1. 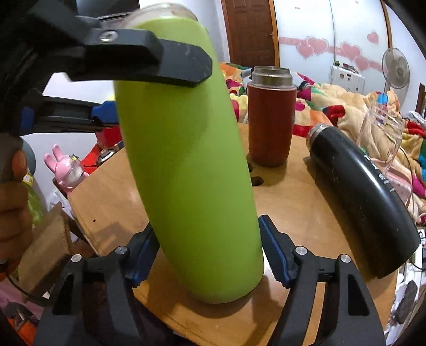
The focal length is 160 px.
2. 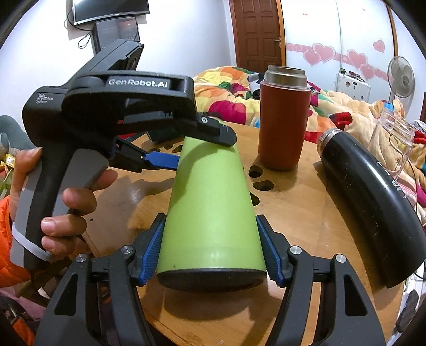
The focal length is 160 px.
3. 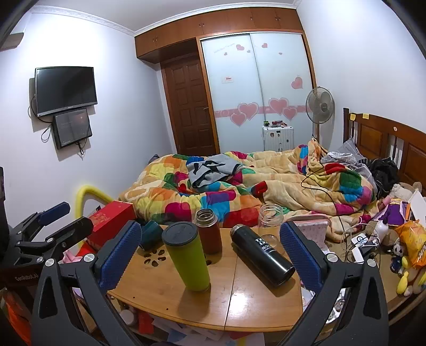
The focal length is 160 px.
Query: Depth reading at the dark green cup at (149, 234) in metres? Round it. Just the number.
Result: 0.46
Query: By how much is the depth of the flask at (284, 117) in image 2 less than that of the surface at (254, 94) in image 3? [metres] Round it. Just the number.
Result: 1.85
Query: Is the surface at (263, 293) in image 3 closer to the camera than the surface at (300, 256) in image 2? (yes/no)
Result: no
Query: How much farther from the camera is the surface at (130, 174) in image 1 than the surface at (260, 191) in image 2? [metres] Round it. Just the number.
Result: 0.07
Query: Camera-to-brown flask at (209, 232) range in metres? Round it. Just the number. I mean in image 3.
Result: 0.40
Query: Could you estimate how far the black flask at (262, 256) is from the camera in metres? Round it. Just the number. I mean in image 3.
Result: 0.33
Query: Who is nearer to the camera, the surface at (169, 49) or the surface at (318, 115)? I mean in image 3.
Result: surface at (318, 115)
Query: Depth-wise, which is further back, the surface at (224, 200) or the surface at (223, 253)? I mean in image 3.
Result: surface at (224, 200)
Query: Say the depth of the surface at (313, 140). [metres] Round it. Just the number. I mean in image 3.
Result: 0.95
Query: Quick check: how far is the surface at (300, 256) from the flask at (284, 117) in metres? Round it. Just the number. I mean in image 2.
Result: 0.14
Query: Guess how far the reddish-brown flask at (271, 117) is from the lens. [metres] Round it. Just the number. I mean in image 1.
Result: 0.17
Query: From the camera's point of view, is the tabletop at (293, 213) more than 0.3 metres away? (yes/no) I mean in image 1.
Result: no
